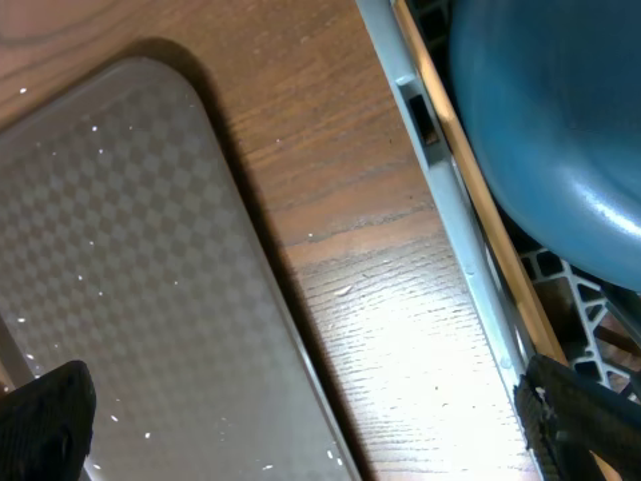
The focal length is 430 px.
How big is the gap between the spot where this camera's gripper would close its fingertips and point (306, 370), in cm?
22.2

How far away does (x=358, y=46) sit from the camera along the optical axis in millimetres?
240

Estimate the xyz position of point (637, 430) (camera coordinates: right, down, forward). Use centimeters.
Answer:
(4.7, 2.8, 6.6)

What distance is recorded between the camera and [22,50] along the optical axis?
0.977ft

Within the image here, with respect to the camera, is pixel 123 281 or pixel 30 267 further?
pixel 30 267

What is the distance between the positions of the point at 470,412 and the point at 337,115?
0.683 feet

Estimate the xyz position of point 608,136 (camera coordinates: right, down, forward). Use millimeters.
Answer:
(89, -32, 138)

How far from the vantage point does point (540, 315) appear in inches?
7.78

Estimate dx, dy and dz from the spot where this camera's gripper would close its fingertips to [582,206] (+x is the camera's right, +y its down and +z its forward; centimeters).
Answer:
(9.3, -4.6, 5.5)

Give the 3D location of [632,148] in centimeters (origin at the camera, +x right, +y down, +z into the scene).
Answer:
(9.5, -2.8, 13.6)

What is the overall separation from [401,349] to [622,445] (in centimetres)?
22.3

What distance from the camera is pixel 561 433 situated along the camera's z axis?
84mm

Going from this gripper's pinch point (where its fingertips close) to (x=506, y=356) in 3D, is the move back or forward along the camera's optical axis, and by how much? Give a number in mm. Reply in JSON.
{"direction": "forward", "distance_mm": 68}

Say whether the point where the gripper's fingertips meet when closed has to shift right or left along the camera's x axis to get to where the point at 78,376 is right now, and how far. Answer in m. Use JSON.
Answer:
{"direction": "left", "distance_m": 0.045}

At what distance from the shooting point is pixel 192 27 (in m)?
0.261

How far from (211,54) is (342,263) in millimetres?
154

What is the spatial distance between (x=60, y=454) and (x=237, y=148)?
0.219m

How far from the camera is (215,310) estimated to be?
0.315m

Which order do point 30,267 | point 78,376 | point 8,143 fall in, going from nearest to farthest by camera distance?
point 78,376, point 8,143, point 30,267

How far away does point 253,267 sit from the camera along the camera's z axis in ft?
0.970

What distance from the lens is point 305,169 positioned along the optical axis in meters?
0.269

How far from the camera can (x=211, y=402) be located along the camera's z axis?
343 millimetres

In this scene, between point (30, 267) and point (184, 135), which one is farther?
point (30, 267)

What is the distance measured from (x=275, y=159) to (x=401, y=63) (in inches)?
5.49

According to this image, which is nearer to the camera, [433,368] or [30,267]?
[433,368]

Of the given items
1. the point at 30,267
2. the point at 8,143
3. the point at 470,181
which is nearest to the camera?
the point at 470,181

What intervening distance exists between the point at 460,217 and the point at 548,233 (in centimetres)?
3.9
